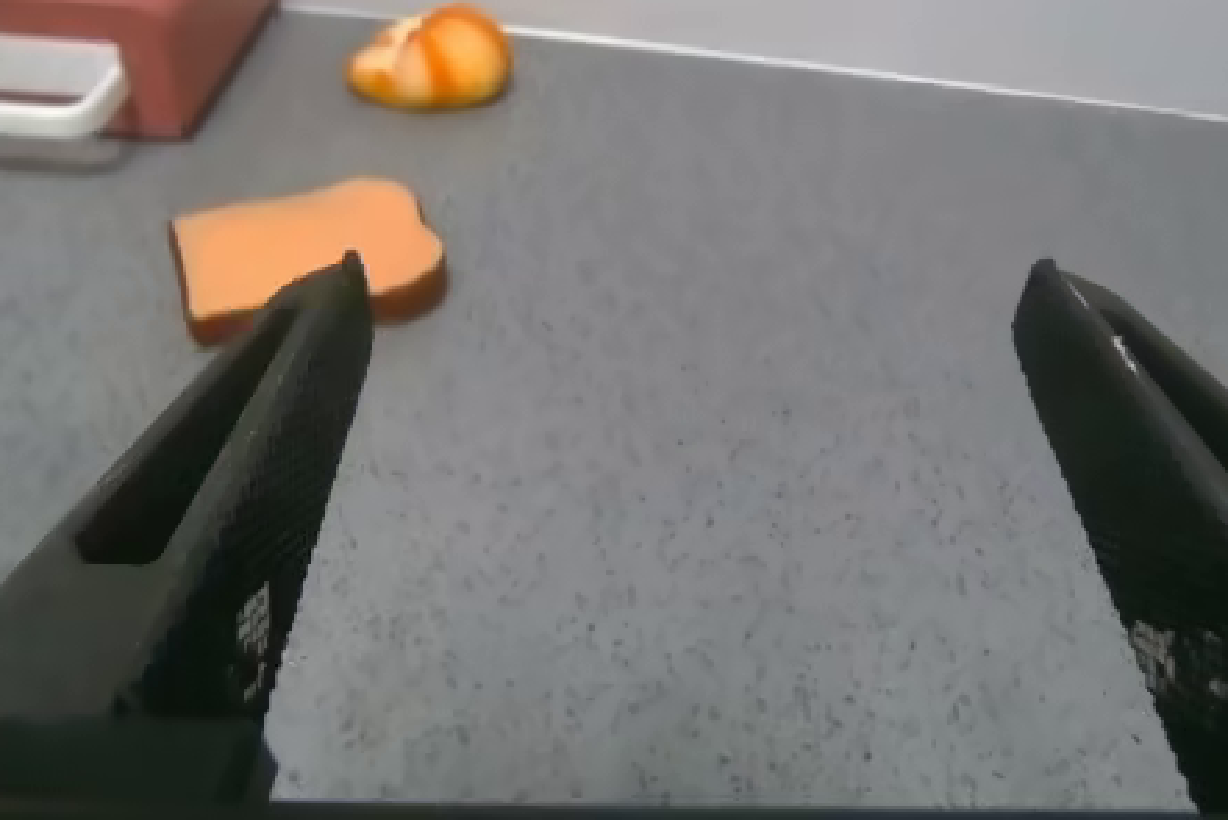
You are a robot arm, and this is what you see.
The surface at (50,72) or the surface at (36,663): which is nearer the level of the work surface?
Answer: The surface at (50,72)
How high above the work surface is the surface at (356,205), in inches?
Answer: 1 inch
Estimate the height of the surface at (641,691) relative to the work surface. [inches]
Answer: 0 inches
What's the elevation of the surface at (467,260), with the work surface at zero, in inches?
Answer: 0 inches
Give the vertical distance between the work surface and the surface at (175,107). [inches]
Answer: 1 inch
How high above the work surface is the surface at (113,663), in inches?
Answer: 9 inches
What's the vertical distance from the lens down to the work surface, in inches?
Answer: 11 inches
